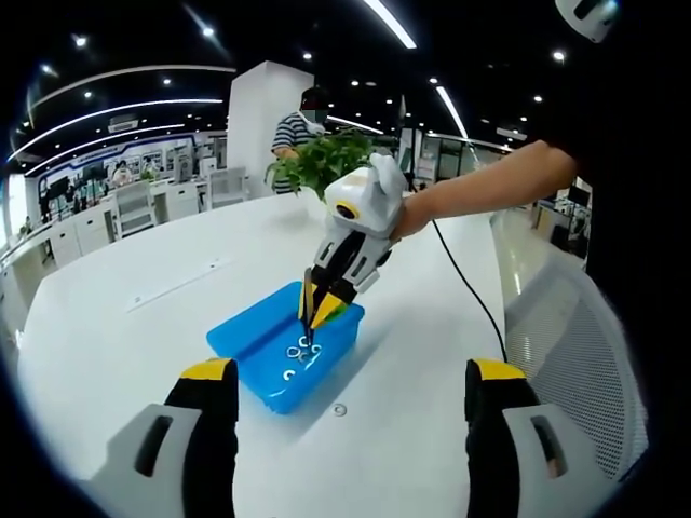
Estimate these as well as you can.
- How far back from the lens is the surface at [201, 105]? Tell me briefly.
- Approximately 329.8 cm.
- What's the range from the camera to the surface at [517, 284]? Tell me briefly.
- I'd say 206.5 cm.
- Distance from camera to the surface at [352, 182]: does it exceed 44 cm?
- No.
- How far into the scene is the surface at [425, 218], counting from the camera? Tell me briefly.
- The surface at [425, 218] sits about 28.2 cm away.
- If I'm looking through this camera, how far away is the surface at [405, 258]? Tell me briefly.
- Looks like 57.3 cm.
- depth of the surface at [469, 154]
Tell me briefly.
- It's roughly 520.6 cm from the lens.
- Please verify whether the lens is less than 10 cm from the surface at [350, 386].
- No.
